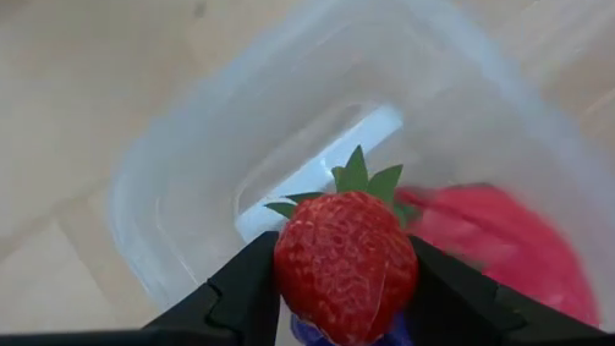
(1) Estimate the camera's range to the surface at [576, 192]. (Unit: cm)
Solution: 15.6 cm
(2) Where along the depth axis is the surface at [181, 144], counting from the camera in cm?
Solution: 17.3 cm
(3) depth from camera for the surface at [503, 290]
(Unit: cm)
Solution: 7.1 cm
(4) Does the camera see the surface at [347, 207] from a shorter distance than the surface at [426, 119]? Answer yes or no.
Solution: Yes
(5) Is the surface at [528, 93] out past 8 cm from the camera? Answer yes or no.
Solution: Yes
